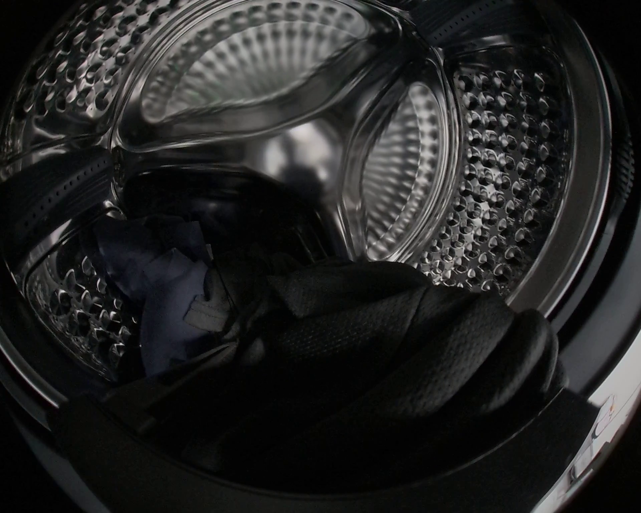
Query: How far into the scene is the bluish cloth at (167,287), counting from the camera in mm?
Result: 101 millimeters
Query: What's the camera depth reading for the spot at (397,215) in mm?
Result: 263 millimeters
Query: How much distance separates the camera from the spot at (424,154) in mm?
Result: 216 millimeters
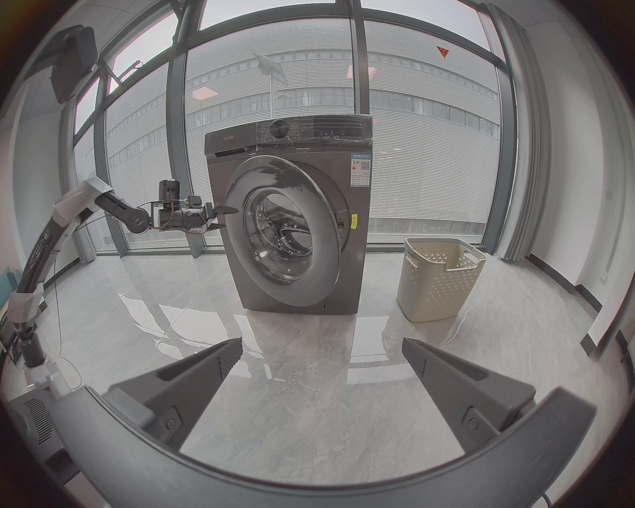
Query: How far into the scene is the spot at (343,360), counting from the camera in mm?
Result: 611 millimeters
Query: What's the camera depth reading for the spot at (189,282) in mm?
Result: 1073 millimeters
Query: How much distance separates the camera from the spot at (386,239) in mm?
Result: 1462 millimeters
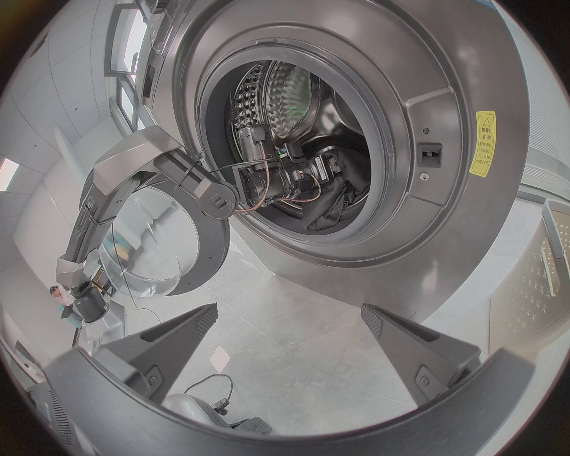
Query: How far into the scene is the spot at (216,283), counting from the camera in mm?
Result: 786 millimeters
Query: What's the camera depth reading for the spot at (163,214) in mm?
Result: 293 millimeters
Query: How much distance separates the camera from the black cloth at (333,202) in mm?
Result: 280 millimeters
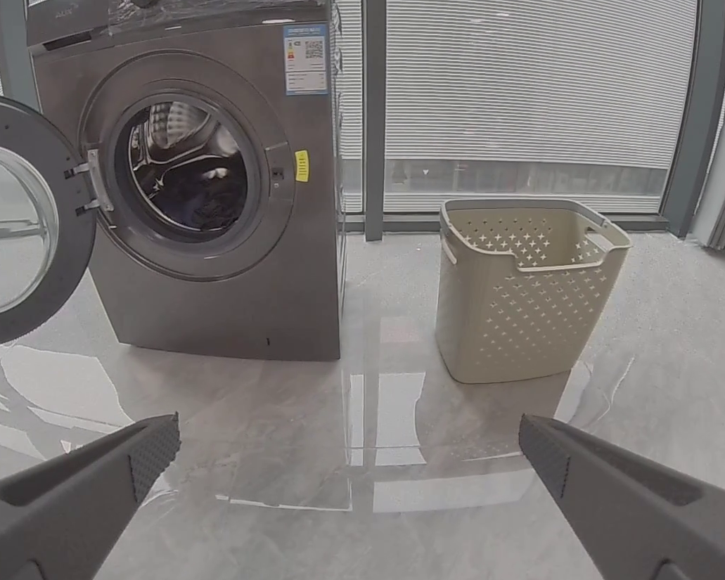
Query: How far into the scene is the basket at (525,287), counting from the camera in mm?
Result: 656 millimeters
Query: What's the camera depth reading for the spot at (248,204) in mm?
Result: 633 millimeters
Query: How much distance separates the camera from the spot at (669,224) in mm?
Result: 1482 millimeters
